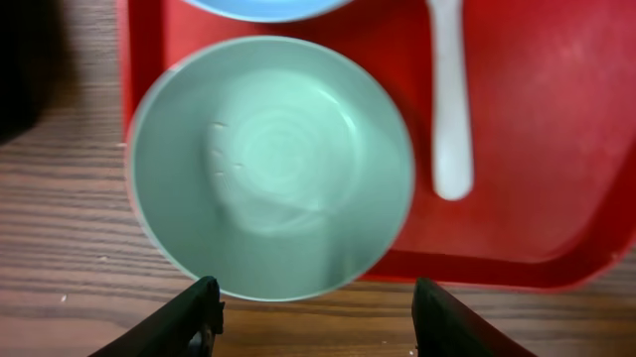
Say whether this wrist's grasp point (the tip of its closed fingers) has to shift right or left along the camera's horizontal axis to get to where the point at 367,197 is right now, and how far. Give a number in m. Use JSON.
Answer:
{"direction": "right", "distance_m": 0.027}

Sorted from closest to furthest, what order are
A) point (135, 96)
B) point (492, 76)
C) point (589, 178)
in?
point (135, 96)
point (492, 76)
point (589, 178)

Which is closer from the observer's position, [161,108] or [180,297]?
[180,297]

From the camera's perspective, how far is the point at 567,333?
0.248 metres

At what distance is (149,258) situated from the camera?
0.202 meters

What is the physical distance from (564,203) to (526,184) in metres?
0.033

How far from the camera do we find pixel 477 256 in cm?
21.6

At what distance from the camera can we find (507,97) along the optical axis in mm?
178

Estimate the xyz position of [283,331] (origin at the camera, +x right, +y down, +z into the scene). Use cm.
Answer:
(-2.6, 10.9, 23.0)

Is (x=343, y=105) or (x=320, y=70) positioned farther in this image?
(x=343, y=105)

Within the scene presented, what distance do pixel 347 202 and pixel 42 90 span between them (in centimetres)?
17.1

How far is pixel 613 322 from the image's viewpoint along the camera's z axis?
247mm

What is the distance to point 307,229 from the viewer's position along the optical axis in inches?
7.51

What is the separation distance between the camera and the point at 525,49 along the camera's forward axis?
0.557 ft

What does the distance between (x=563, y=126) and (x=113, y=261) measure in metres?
0.285

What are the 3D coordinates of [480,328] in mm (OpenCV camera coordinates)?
(32, 30, 64)

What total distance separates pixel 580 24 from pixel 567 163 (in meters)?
0.078

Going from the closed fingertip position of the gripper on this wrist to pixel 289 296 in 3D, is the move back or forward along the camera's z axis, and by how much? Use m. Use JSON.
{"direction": "forward", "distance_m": 0.064}

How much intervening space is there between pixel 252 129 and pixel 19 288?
0.613 feet

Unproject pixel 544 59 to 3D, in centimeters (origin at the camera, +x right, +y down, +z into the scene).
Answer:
(12.1, -6.5, 17.2)

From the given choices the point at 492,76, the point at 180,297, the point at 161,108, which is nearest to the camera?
the point at 180,297

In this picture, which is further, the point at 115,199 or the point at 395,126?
the point at 115,199

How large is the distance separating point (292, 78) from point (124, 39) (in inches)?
3.04

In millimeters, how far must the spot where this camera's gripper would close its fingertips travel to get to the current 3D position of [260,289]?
75

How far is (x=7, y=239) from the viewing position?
0.192 metres

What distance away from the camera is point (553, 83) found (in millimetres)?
177

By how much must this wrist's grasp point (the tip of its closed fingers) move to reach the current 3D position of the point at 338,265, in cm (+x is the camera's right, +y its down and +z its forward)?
(1.1, 1.0, 6.9)
